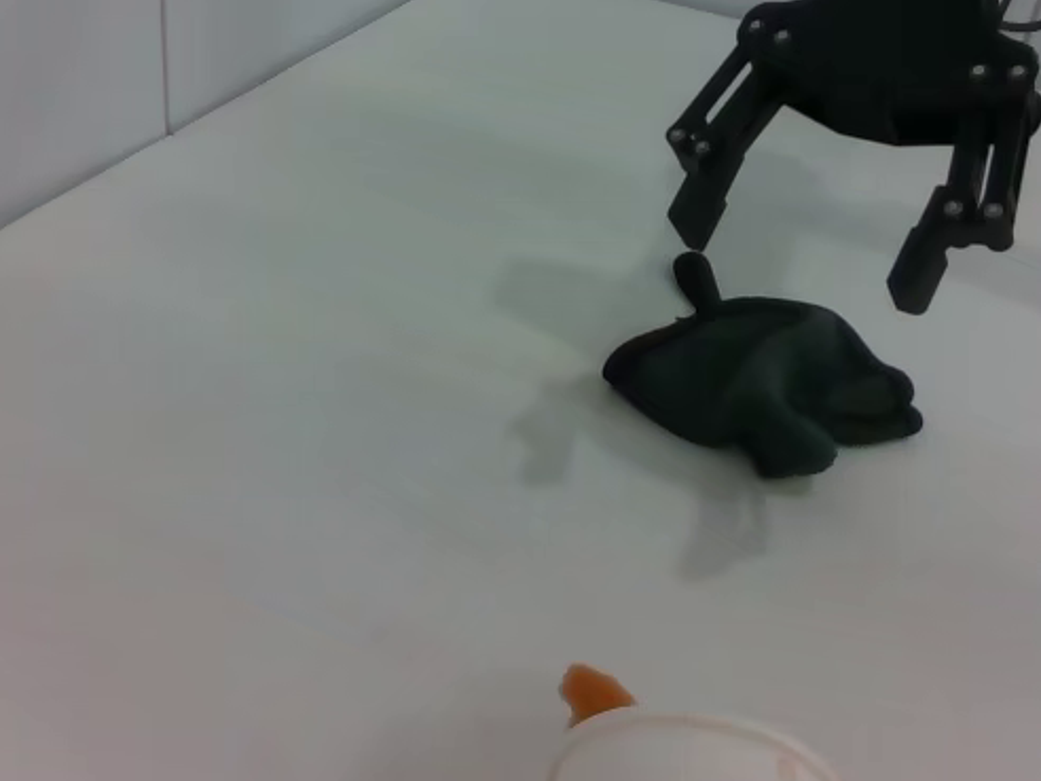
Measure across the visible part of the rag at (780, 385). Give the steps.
Real size ≈ 10.1 cm
Endpoints: (658, 328), (894, 439)
Size in pixels = sqrt((894 - 658)^2 + (439 - 328)^2) = 261 px
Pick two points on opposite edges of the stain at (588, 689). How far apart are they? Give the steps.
Real size ≈ 1.8 cm
Endpoints: (563, 699), (617, 679)
Size in pixels = sqrt((617 - 563)^2 + (699 - 679)^2) = 58 px
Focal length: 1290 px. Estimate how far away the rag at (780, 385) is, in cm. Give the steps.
Distance from the camera = focal length * real size / size in pixels = 1290 * 10.1 / 261 = 49.9 cm
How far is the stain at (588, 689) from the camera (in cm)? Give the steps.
Distance from the camera = focal length * real size / size in pixels = 1290 * 1.8 / 58 = 40.0 cm
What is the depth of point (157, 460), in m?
0.459
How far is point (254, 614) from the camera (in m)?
0.404
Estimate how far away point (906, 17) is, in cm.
40.7
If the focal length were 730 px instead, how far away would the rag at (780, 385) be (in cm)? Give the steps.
Distance from the camera = focal length * real size / size in pixels = 730 * 10.1 / 261 = 28.2 cm
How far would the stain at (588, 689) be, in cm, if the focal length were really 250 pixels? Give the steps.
Distance from the camera = focal length * real size / size in pixels = 250 * 1.8 / 58 = 7.8 cm
